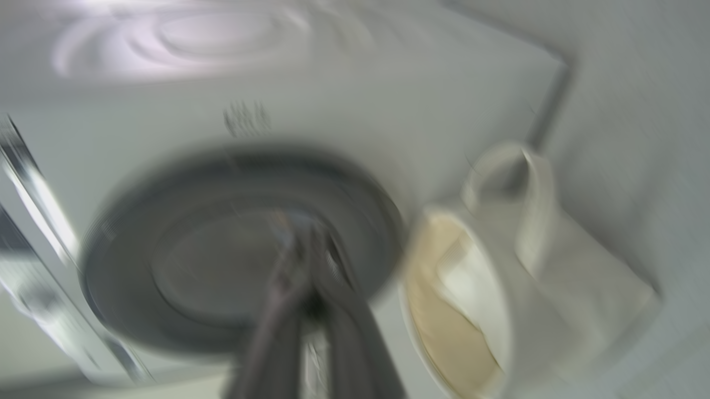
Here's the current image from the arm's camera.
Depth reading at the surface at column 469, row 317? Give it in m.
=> 0.656 metres
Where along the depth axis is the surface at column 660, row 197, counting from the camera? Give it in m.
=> 0.428 metres
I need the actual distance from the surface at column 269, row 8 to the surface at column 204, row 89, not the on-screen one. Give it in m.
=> 0.363 metres
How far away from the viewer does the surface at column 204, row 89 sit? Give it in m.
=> 0.344 metres
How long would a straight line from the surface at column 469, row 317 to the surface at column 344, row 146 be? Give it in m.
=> 0.413 metres
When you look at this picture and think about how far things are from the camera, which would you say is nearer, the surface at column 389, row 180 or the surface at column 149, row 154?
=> The surface at column 149, row 154
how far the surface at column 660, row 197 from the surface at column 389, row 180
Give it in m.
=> 0.317 metres
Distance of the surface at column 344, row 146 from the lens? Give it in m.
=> 0.448 metres
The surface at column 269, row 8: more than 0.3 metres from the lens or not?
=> Yes
